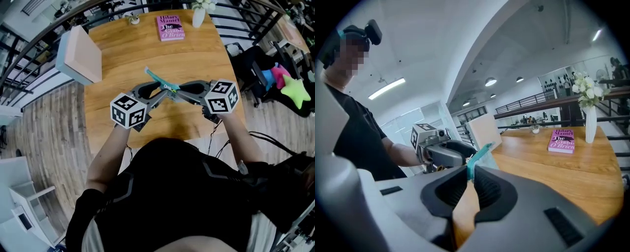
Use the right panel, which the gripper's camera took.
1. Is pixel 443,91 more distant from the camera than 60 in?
yes
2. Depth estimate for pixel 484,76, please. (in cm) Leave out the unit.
365.4
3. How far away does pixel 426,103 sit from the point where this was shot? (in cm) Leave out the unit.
260.7
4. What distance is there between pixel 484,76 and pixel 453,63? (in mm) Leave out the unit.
2980
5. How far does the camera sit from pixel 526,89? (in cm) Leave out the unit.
413.8
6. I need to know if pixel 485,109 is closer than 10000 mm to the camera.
yes
